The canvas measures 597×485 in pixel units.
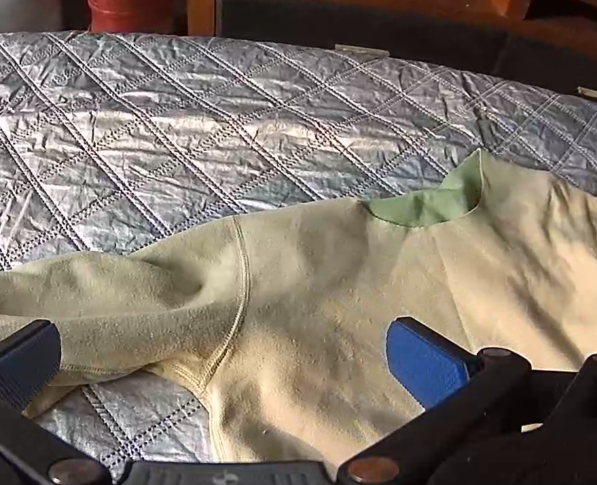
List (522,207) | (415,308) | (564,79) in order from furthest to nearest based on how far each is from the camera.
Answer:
(564,79) → (522,207) → (415,308)

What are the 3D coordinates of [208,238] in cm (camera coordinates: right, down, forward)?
(-5.3, -0.2, 29.8)

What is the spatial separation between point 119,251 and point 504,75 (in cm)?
86.5

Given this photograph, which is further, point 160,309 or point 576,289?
point 576,289

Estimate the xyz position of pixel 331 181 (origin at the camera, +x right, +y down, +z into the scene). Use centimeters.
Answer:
(2.3, -4.3, 35.7)

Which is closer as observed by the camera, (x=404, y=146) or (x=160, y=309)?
(x=160, y=309)

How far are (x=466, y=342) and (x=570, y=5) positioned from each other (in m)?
0.967

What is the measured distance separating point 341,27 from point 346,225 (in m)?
0.631

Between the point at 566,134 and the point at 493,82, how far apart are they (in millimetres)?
93

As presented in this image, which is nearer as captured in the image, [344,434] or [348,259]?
[344,434]

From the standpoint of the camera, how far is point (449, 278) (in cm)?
31.6

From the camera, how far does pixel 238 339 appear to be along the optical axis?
0.266 metres

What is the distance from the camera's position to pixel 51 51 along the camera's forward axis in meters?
0.405

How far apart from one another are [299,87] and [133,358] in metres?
0.266

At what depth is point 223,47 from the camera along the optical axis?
43.5 centimetres

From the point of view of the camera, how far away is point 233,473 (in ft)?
0.207

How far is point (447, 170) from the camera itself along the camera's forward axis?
0.383m

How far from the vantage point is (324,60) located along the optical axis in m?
0.438

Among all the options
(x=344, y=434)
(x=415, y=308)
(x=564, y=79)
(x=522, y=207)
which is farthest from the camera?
(x=564, y=79)

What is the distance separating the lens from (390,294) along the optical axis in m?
0.305

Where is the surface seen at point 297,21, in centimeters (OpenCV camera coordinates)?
(0.7, -38.1, 82.1)

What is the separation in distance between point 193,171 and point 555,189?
0.285m

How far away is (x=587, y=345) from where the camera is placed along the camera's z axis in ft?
0.983
